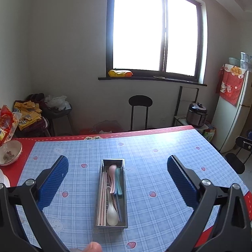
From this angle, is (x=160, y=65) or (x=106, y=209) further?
(x=160, y=65)

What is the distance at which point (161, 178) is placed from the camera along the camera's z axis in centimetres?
46.4

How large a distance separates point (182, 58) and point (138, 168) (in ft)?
5.343

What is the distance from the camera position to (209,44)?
120.9cm

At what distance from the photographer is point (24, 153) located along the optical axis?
48.8cm

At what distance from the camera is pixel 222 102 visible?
58.08 inches

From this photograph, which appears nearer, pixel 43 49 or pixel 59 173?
pixel 59 173

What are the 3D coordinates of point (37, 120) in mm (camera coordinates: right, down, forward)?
(-646, -37, 737)

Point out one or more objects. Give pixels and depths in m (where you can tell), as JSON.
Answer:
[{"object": "pink spoon", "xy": [112, 174], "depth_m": 0.449}, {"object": "checked tablecloth", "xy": [158, 154], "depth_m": 0.585}, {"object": "white spoon", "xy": [112, 213], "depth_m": 0.322}, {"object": "steel tray", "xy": [111, 224]}]

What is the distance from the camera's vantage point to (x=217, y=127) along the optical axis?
1643mm

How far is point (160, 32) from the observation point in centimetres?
115.9

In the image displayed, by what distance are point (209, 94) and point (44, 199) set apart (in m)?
2.204

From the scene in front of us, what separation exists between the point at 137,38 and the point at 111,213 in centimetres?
154.1

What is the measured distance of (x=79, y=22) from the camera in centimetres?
84.2

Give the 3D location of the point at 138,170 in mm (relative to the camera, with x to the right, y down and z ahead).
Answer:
(55, 187, 502)

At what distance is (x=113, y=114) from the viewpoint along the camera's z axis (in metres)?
1.426

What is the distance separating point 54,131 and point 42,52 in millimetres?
926

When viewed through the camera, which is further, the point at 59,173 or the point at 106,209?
the point at 106,209
